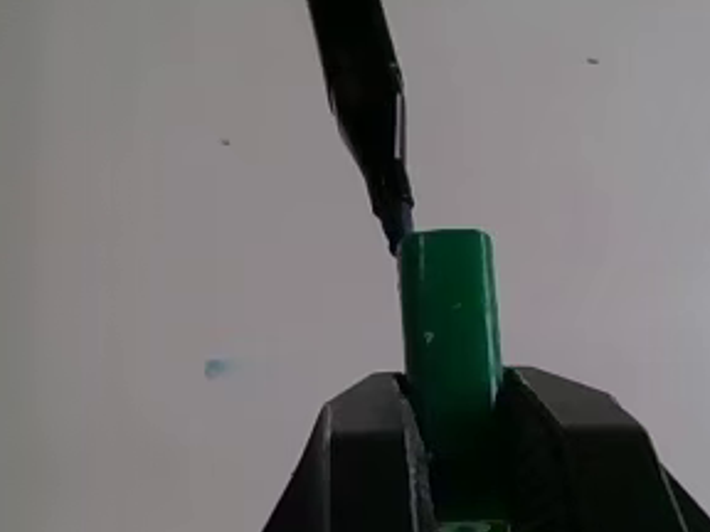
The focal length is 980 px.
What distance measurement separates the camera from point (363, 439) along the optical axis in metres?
0.078

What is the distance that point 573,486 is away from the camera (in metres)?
0.073

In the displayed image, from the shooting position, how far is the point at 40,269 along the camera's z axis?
0.177 m

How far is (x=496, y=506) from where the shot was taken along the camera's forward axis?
0.093m

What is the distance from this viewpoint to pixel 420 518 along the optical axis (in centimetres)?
7.0

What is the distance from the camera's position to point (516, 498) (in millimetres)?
90

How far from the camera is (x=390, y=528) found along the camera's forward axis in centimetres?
6.8

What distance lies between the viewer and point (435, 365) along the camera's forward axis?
0.099 meters

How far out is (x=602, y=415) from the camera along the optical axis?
0.083 m
